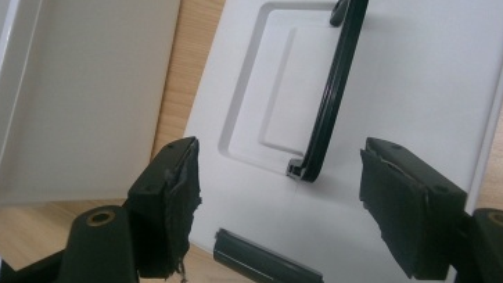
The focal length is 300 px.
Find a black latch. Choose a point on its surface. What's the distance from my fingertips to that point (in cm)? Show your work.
Where the fingertips would meet: at (278, 158), depth ≈ 11.2 cm
Black latch: at (266, 267), depth ≈ 17.3 cm
Ahead = object depth - fingertip depth = 17.3 - 11.2 = 6.1 cm
Right of the fingertips ≈ -0.2 cm
Down from the fingertips ≈ 6.6 cm
Total distance = √(ahead² + right² + down²) = √(6.1² + (-0.2)² + 6.6²) = 9.0 cm
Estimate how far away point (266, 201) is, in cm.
18.2
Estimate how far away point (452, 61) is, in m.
0.153
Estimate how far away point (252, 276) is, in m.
0.178
